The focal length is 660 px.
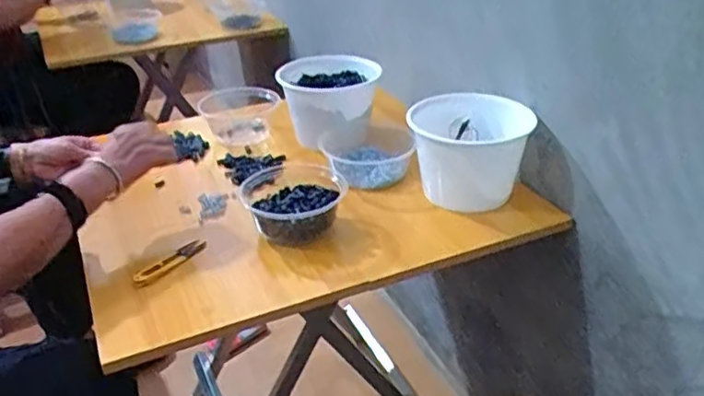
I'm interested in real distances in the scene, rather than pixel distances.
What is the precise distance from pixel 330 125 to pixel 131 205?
353 mm

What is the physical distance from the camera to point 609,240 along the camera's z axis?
2.713ft

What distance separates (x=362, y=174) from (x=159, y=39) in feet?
2.988

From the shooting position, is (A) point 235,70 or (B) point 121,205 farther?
(A) point 235,70

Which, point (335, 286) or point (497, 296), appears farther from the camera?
point (497, 296)

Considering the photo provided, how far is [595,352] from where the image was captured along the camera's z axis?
904mm

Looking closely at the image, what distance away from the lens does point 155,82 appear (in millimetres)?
2188

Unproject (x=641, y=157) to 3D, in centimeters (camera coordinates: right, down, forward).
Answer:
(32.8, -4.5, 74.3)

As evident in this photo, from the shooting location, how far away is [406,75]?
1.278 m

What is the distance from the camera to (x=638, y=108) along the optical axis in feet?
2.404

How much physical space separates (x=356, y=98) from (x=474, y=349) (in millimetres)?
545

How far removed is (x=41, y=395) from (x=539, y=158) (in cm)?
72.8

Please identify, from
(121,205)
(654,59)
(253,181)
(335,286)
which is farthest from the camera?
(121,205)

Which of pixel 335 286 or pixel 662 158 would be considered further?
pixel 335 286

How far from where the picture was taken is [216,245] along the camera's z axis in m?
0.876

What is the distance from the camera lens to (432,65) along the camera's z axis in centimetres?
124.3

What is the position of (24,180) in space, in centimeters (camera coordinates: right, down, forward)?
(-56.9, -3.0, 113.8)

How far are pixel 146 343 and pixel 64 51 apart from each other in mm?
1228

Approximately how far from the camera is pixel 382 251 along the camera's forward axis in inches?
32.59

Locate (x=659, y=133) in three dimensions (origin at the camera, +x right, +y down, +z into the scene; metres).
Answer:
(0.335, -0.070, 0.715)

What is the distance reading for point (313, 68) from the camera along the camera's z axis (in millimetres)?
1089

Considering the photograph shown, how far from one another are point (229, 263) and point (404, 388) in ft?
1.826

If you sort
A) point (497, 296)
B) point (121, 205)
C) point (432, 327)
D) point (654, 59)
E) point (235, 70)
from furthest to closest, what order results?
point (235, 70), point (432, 327), point (497, 296), point (121, 205), point (654, 59)
